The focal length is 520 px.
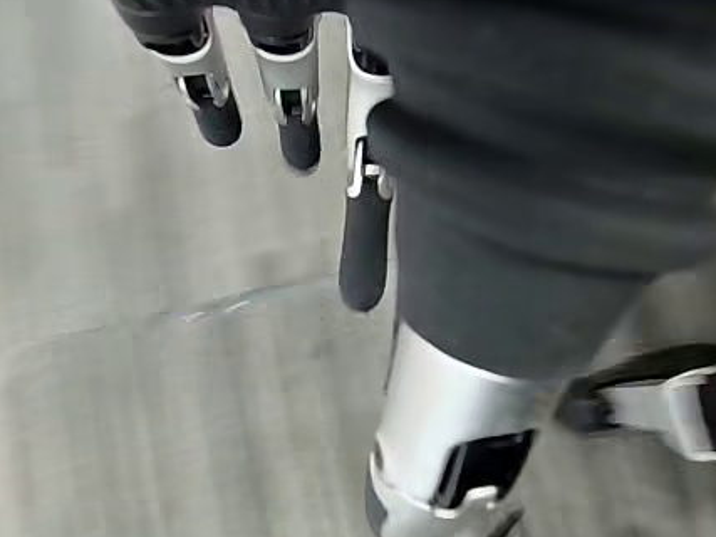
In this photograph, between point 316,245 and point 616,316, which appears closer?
point 616,316

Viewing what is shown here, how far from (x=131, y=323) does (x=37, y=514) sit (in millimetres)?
252

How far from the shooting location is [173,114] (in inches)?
24.83

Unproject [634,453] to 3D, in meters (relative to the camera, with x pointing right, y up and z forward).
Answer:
(0.274, -0.184, 0.530)

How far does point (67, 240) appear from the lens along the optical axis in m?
0.629

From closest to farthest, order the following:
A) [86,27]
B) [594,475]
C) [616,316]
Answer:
[616,316] → [594,475] → [86,27]

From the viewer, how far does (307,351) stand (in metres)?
0.575

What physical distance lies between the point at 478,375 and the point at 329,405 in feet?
1.687

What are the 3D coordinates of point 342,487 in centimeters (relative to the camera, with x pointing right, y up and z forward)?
(-1.6, -23.4, 55.2)

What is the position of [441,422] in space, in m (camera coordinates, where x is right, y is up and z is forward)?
(0.012, -0.023, 0.078)

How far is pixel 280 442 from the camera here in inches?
22.30

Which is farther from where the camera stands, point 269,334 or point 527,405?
point 269,334

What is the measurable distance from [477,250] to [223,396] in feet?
1.851

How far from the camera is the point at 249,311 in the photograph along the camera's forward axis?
588 millimetres

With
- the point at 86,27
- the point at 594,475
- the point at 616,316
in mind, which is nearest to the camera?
the point at 616,316

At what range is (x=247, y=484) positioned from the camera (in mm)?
566

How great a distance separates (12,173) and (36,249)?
0.106 metres

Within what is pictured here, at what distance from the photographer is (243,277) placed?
594mm

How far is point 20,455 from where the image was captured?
0.604m

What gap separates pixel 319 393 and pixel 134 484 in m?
0.240

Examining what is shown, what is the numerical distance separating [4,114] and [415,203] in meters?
0.782

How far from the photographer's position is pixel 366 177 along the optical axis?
14.1 centimetres
